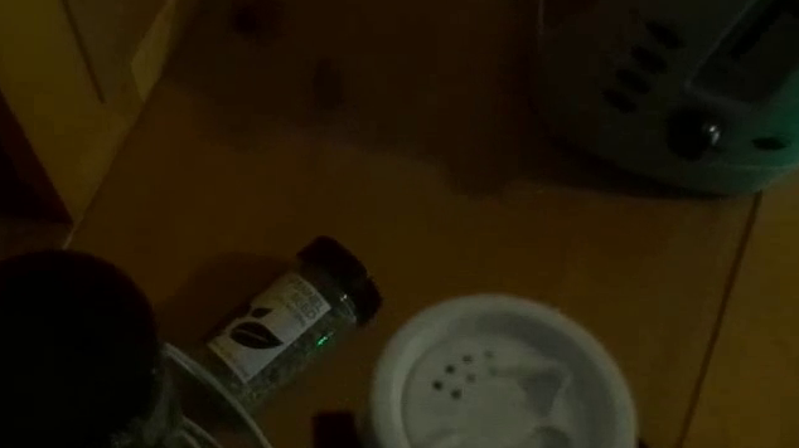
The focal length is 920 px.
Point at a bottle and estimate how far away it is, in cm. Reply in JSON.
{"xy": [315, 306], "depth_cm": 40.4}
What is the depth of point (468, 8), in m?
0.498
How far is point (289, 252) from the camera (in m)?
0.453
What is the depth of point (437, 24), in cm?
49.3
